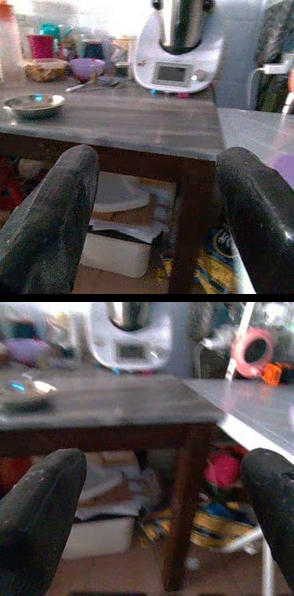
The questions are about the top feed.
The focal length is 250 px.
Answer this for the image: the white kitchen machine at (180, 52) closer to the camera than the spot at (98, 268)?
Yes.
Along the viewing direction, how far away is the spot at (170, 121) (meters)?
Estimated at 0.558 m.
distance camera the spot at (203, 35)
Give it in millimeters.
The depth is 780 mm.
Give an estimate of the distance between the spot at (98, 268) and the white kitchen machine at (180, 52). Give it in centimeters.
~86.1 cm
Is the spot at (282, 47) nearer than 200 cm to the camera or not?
Yes.
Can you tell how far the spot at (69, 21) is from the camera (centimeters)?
Roughly 101.5 cm from the viewpoint.
